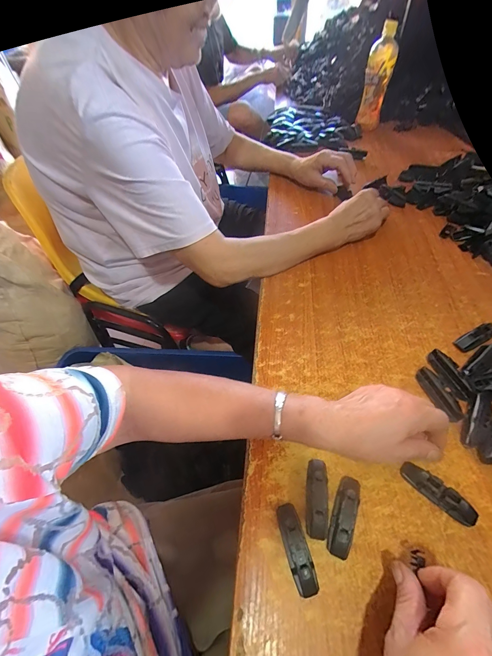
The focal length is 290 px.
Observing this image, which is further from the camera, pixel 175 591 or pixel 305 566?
pixel 175 591

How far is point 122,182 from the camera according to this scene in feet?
1.407

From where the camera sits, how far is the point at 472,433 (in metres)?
0.338

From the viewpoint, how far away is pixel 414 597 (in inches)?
8.96

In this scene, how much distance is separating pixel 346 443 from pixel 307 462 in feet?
0.244

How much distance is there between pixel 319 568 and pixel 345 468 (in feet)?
0.321

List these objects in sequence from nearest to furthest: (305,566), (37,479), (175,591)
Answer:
(37,479), (305,566), (175,591)

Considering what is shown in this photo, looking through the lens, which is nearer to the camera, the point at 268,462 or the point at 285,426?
the point at 285,426

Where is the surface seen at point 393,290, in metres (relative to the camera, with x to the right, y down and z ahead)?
(0.249, -0.063, 0.490)

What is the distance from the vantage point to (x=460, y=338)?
0.417 m

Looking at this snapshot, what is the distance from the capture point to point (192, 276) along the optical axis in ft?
2.094

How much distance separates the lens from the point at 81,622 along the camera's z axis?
0.682 ft

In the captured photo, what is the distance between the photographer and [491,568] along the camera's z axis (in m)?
0.273

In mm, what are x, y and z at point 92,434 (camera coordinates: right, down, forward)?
(-132, 92, 249)

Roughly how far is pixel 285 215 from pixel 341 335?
0.322 meters

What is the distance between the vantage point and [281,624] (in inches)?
10.19

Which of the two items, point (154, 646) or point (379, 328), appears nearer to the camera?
point (154, 646)

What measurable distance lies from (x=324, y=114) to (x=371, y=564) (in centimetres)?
113.0

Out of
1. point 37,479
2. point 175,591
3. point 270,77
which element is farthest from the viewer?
point 270,77

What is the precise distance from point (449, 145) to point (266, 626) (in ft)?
3.498

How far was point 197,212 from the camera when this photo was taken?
1.489ft

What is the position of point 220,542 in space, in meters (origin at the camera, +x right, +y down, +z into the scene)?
(-0.031, 0.261, 0.353)

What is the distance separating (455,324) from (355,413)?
272 millimetres
